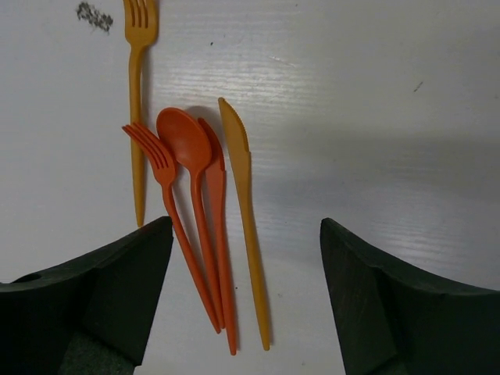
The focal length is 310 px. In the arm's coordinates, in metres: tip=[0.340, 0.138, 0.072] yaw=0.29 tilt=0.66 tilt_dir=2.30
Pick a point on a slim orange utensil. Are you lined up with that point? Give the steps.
Slim orange utensil: at (216, 171)
Going straight down, the gripper lands at: (275, 192)
Offset right in the picture ≈ -0.039 m
Offset up in the picture ≈ 0.012 m
Picture right, in the arm's axes = (cos(yaw), sin(yaw)) = (cos(0.29), sin(0.29)) = (0.958, 0.286)
Picture up, in the arm's axes = (-sin(yaw), cos(yaw)) = (-0.286, 0.958)
Move = offset right · picture right + offset up · picture up = -0.039 · (0.958, 0.286) + 0.012 · (-0.286, 0.958) = (-0.041, 0.000) m
New position = tip + move = (0.340, 0.138) + (-0.041, 0.000) = (0.299, 0.138) m
Length of the move = √((-0.041)² + 0.000²) = 0.041 m
Lined up (within 0.02 m)? 0.041 ≥ 0.02, so no
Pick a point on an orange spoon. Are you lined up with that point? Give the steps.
Orange spoon: at (184, 137)
Going straight down, the gripper lands at: (275, 192)
Offset right in the picture ≈ -0.055 m
Offset up in the picture ≈ 0.035 m
Picture right, in the arm's axes = (cos(yaw), sin(yaw)) = (cos(0.29), sin(0.29)) = (0.958, 0.286)
Picture up, in the arm's axes = (-sin(yaw), cos(yaw)) = (-0.286, 0.958)
Move = offset right · picture right + offset up · picture up = -0.055 · (0.958, 0.286) + 0.035 · (-0.286, 0.958) = (-0.063, 0.018) m
New position = tip + move = (0.340, 0.138) + (-0.063, 0.018) = (0.277, 0.156) m
Length of the move = √((-0.063)² + 0.018²) = 0.066 m
Lined up (within 0.02 m)? 0.066 ≥ 0.02, so no
